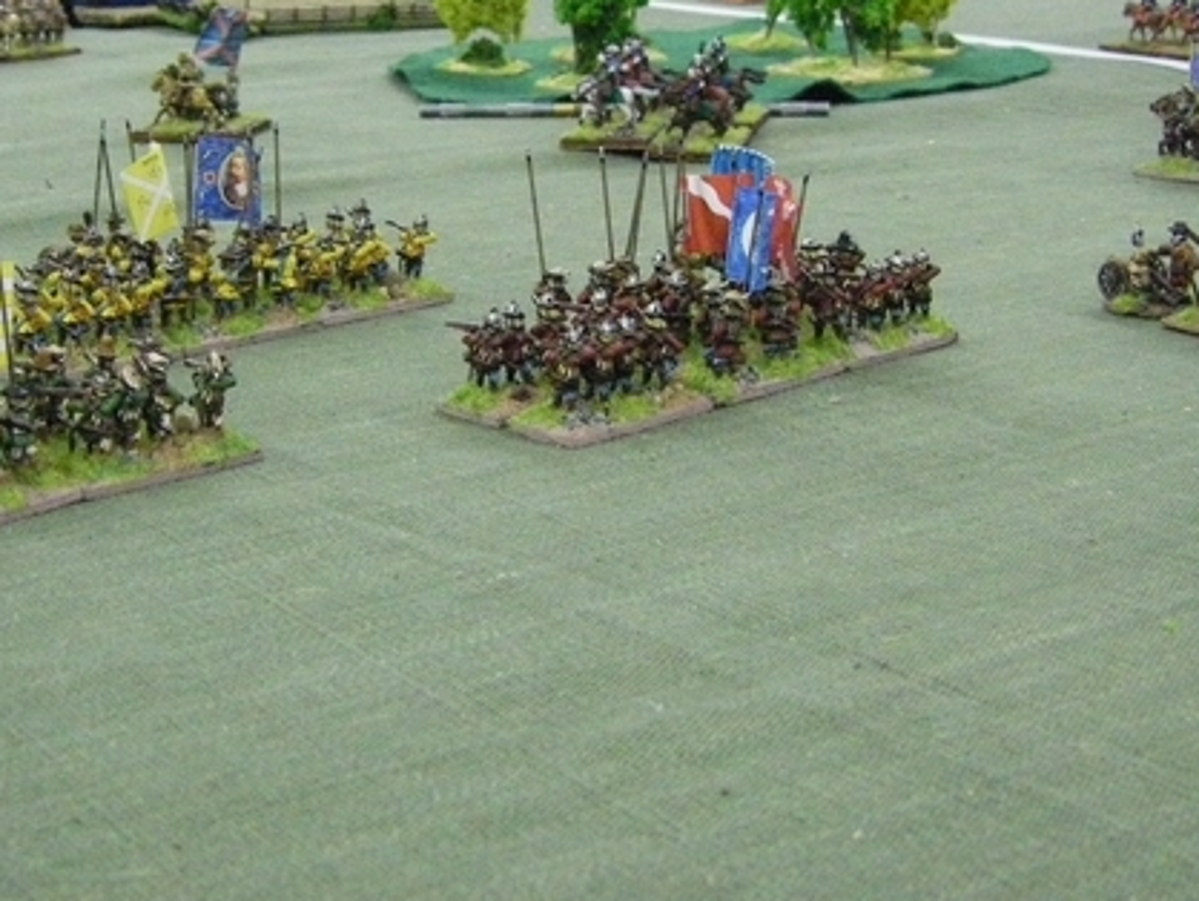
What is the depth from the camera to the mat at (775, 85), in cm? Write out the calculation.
Opposite edges: (393, 65), (1051, 65)
Physical size parallel to the image plane: about 28.8 cm
Size in the image = 1051 - 393 = 658 px
Focal length: about 2390 px
Depth = focal length * physical size / size in the image = 2390 * 28.8 / 658 = 104.6 cm
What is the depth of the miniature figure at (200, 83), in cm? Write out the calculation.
Opposite edges: (214, 9), (214, 132)
Physical size parallel to the image plane: about 4.5 cm
Size in the image = 132 - 9 = 123 px
Depth = focal length * physical size / size in the image = 2390 * 4.5 / 123 = 87.4 cm
